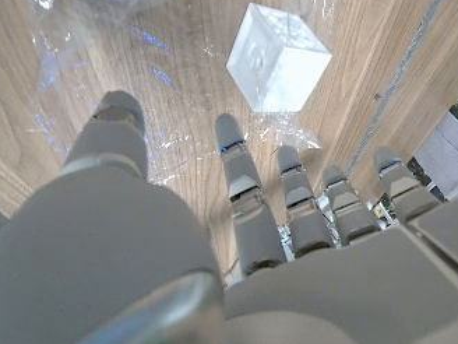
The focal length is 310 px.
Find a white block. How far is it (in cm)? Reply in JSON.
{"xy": [279, 58], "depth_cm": 21.7}
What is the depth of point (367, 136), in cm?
54.3
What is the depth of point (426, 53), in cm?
43.3
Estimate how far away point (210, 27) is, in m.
0.231
